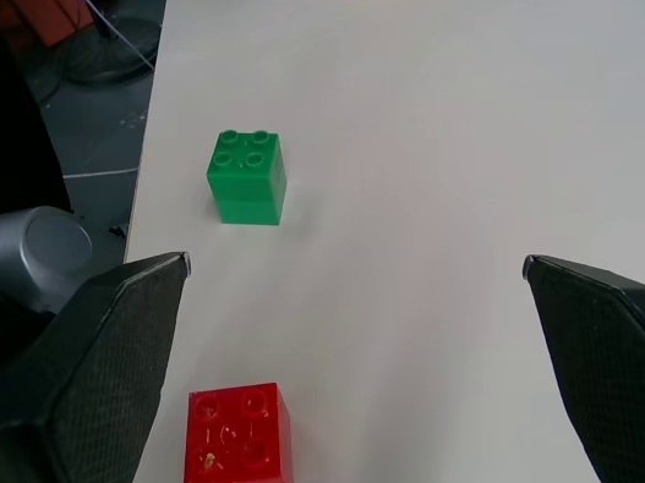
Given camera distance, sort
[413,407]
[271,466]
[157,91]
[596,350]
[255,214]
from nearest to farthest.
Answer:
[596,350] < [271,466] < [413,407] < [255,214] < [157,91]

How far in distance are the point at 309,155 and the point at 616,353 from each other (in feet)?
0.79

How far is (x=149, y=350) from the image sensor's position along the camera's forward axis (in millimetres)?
81

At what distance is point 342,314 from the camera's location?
0.731 feet

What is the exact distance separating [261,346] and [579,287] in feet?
0.52

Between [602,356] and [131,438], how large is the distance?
0.239 ft

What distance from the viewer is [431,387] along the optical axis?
0.20 meters

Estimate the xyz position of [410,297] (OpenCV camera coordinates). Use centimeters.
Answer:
(4.1, 2.6, 22.6)

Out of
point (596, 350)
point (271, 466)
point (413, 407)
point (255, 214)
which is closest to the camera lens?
point (596, 350)

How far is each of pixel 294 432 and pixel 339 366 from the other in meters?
0.03

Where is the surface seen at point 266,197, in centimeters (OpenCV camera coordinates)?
(-2.8, -2.2, 24.1)

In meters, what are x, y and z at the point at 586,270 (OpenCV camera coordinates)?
(0.047, 0.005, 0.084)

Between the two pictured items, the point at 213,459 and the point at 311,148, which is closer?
the point at 213,459

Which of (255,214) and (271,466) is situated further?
(255,214)

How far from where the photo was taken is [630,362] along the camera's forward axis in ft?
0.22

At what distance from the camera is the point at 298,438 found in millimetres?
190

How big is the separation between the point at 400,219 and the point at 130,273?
0.19m

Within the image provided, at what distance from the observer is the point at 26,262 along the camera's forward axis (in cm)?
38.1

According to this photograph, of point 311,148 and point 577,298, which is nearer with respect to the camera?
point 577,298

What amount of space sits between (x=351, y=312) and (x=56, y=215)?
0.32 meters

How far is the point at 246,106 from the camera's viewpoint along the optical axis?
0.33 m

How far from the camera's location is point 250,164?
229 millimetres

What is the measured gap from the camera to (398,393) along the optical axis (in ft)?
0.65
